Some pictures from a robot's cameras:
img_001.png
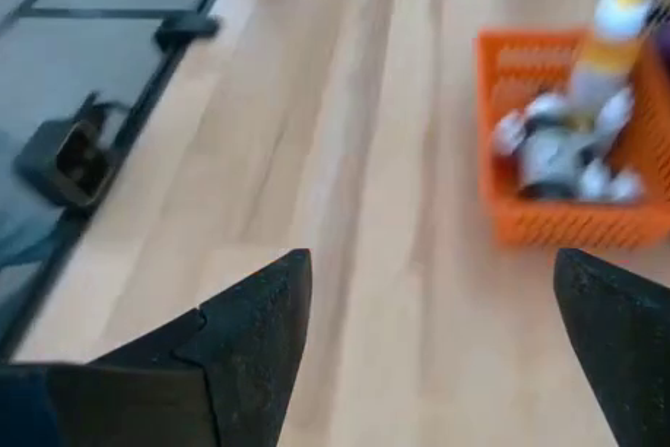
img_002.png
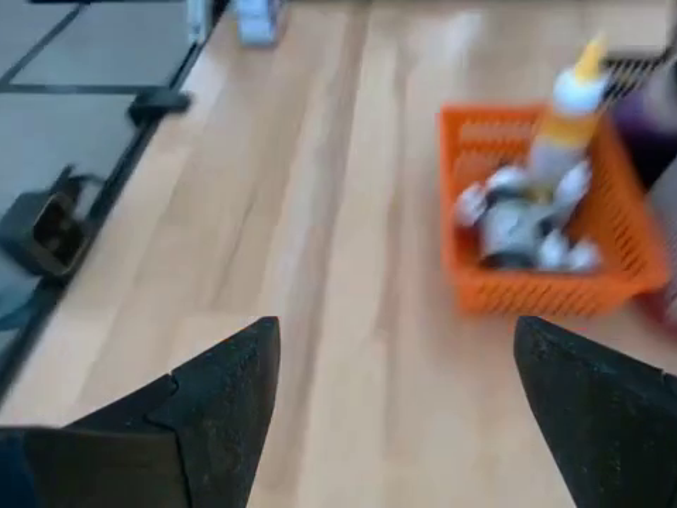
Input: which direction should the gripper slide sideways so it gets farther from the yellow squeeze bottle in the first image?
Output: Left.
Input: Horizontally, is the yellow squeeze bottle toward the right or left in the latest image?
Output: Right.
